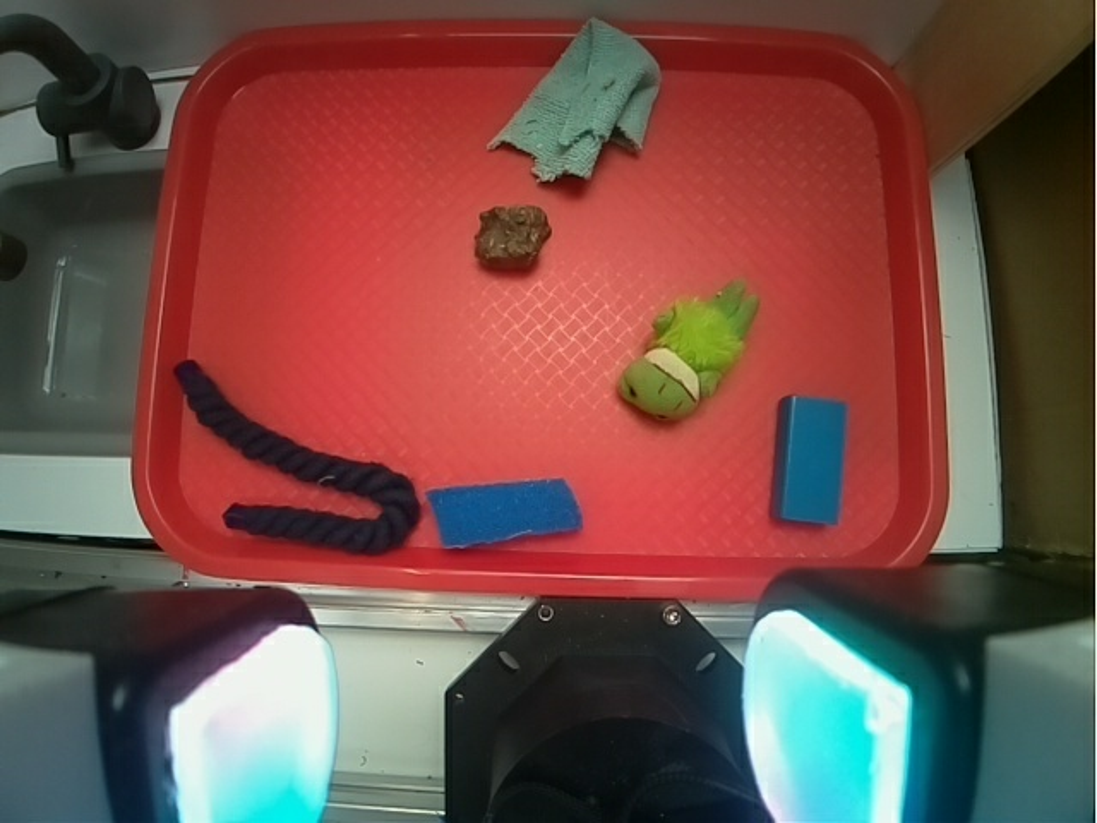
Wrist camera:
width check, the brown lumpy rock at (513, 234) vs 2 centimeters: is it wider yep
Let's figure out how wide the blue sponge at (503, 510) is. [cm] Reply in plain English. My estimate is 2.7 centimeters.
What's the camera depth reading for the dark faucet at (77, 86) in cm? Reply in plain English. Depth: 27.7 centimeters.
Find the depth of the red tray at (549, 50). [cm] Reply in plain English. Maybe 30.3 centimeters.
